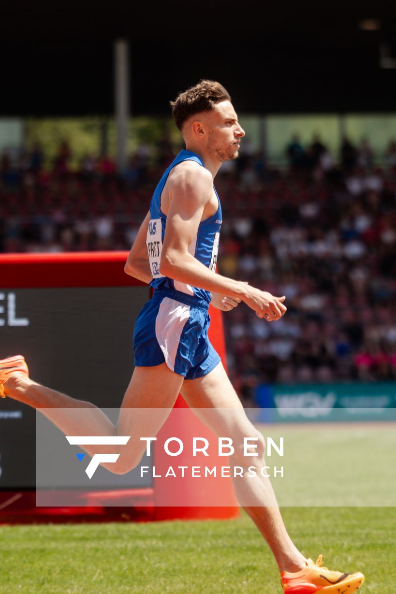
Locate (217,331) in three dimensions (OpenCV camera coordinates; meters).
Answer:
(0.15, 0.25, 19.48)

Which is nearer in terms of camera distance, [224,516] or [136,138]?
[224,516]

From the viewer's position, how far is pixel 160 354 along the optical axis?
38.3ft

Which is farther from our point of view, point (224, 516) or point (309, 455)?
point (309, 455)

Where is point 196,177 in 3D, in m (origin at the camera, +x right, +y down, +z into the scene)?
(-0.01, -0.52, 11.57)

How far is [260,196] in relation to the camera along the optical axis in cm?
6135

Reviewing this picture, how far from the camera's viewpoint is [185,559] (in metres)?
15.7

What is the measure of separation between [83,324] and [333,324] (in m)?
35.1

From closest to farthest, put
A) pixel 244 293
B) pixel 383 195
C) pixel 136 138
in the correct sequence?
pixel 244 293, pixel 383 195, pixel 136 138

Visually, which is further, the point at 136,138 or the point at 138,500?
the point at 136,138

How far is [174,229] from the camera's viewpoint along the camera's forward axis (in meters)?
11.4

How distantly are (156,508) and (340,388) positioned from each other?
3191cm

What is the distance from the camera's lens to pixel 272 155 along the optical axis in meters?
75.9

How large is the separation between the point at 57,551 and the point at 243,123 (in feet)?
202

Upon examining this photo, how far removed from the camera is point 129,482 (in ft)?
61.8

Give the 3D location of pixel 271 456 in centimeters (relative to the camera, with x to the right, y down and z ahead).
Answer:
(90, 194, 3249)

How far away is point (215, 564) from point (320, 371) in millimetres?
36208

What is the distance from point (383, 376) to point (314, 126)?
28.0 m

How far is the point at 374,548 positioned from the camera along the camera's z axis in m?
16.5

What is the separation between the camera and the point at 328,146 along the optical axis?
253 ft

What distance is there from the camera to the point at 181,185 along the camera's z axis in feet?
38.0

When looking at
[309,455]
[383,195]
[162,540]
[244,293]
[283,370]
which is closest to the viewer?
[244,293]

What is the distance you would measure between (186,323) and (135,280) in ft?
24.9
